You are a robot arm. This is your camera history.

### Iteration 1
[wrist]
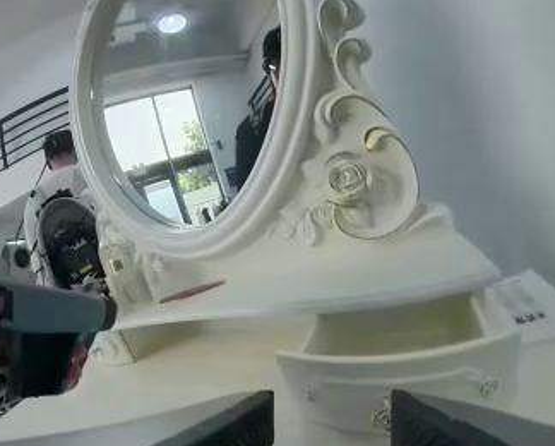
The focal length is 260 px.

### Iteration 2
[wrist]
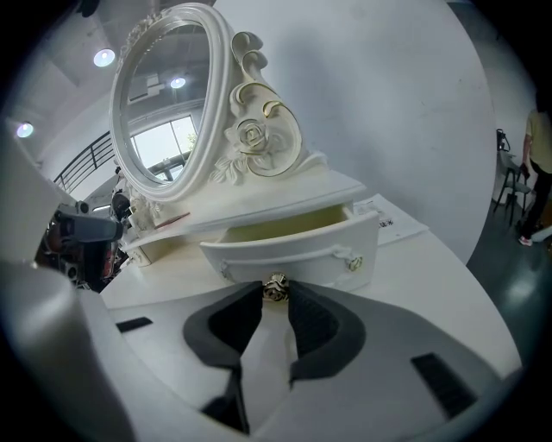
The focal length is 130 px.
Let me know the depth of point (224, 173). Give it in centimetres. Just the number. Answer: 25.9
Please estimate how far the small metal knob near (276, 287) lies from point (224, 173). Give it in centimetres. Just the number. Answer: 24.5
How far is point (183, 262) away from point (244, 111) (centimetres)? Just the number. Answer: 36.1
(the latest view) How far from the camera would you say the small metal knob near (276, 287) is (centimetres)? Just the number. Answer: 10.2
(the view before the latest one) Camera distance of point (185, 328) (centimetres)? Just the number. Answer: 48.1
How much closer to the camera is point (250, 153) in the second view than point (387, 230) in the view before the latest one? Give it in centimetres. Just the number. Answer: 8.8
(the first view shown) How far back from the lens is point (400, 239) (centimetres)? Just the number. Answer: 29.6
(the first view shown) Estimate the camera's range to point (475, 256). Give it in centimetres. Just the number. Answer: 19.1
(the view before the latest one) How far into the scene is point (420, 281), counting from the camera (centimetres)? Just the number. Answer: 18.7
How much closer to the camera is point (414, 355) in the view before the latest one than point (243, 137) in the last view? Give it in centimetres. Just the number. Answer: 7.0
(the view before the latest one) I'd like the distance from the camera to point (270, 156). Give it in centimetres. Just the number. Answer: 33.9
